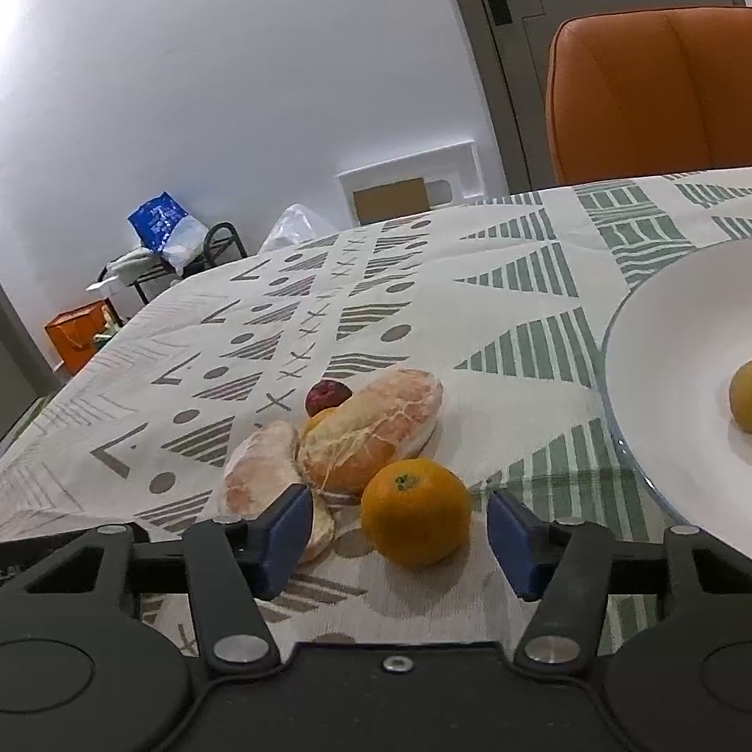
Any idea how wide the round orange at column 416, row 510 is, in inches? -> 1.5 in
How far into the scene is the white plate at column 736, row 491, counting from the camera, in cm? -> 15.4 cm
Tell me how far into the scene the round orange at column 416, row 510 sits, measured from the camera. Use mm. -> 169 mm
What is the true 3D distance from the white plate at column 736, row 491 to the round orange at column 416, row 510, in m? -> 0.113 m
